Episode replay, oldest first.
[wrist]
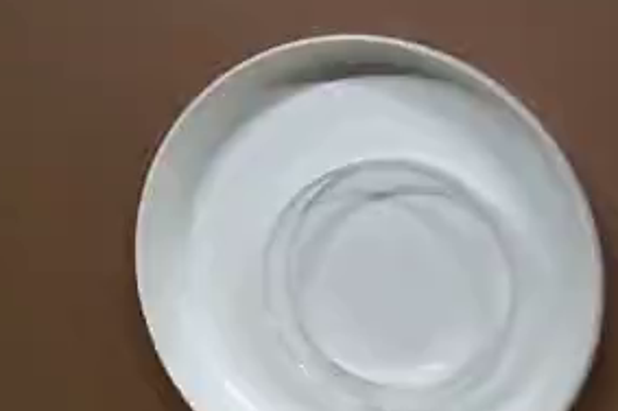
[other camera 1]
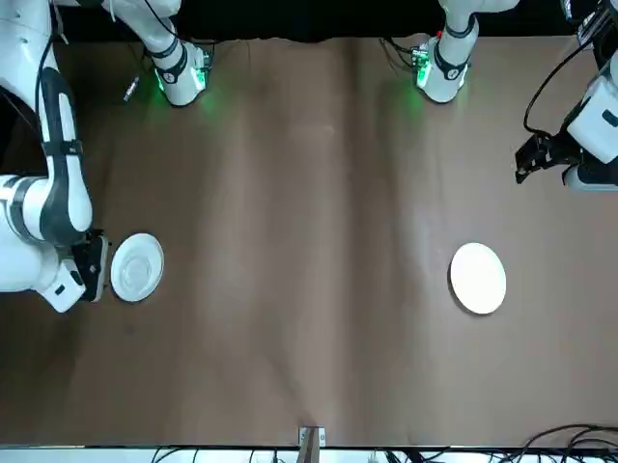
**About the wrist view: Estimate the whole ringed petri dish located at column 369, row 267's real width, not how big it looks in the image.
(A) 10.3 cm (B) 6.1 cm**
(A) 10.3 cm

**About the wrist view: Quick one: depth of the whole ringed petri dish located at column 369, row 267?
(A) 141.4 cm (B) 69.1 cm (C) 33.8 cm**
(C) 33.8 cm

